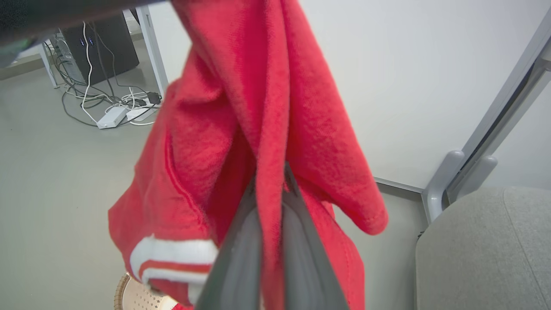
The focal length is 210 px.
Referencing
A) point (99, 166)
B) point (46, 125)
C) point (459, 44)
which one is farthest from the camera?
point (46, 125)

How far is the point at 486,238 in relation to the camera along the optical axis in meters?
0.280

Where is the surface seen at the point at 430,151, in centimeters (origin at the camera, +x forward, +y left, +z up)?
(56.7, -43.1, 0.5)

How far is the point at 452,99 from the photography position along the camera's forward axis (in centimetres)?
47.6

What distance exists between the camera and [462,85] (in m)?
0.453

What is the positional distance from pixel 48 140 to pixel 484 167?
1687 mm

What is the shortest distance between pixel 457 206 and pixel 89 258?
0.870 m

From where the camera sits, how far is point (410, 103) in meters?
0.516

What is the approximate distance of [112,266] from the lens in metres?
0.526

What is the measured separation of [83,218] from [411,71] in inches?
39.76

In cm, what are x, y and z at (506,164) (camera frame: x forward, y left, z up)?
(51.6, -60.6, -2.9)

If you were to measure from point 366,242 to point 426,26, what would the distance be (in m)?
0.546

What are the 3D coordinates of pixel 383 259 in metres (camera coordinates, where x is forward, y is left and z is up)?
(0.553, -0.294, -0.285)

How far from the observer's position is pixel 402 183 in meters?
0.663

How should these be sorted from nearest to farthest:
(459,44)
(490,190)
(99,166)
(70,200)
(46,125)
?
(490,190) < (459,44) < (70,200) < (99,166) < (46,125)

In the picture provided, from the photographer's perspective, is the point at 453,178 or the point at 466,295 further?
the point at 453,178

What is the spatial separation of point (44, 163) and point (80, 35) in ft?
2.959

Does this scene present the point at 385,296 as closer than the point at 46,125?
Yes

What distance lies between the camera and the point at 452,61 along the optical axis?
0.435m

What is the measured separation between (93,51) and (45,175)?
982 millimetres

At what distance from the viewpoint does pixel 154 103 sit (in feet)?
3.883

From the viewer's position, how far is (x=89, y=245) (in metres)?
0.568

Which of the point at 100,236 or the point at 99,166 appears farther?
the point at 99,166
